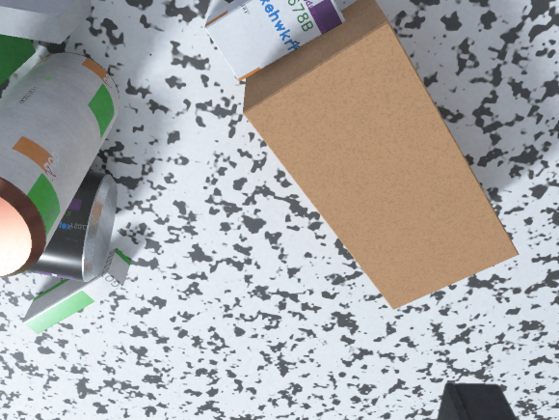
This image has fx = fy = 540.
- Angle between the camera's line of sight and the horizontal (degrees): 55
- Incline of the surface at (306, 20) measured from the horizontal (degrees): 0
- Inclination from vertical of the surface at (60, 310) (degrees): 90
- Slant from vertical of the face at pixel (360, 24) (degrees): 0
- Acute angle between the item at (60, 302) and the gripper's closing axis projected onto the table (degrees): 37
